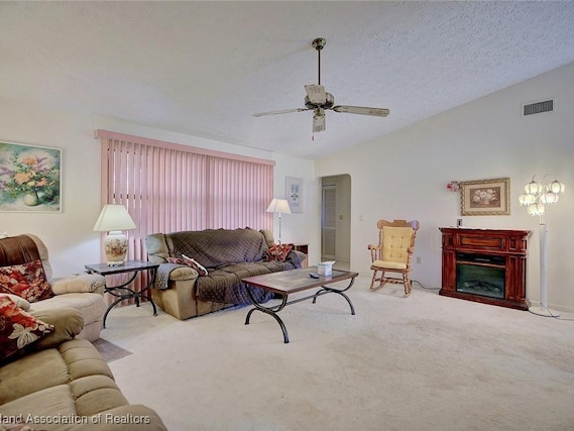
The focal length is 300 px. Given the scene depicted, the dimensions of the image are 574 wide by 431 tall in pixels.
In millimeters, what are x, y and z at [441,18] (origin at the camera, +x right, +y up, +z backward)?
(1407, 1794, -2727)

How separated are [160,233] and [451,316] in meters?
3.77

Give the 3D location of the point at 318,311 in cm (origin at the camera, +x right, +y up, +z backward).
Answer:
(38, -115, -361)

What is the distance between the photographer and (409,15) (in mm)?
2651

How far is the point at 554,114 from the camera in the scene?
3.81 metres

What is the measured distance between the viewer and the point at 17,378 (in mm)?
1324

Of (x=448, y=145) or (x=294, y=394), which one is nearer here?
(x=294, y=394)

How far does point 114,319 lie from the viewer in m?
3.33

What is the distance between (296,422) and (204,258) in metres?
2.79

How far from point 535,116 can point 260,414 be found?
15.7 ft

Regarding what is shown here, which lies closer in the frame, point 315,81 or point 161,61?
point 161,61

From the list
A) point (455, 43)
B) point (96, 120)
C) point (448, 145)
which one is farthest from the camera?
point (448, 145)

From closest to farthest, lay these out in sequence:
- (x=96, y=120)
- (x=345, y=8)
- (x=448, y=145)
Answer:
(x=345, y=8)
(x=96, y=120)
(x=448, y=145)

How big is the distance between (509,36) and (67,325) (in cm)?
451

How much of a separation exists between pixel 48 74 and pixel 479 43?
4.27m

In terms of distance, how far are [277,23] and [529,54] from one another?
2962mm

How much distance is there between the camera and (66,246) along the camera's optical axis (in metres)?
3.51

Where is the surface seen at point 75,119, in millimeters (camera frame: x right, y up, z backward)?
(-2492, 1128, -3554)

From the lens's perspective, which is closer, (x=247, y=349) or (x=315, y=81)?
(x=247, y=349)

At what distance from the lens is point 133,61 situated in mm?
2760

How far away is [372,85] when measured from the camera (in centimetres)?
371

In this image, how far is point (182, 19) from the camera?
235cm

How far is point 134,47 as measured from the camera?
259 cm
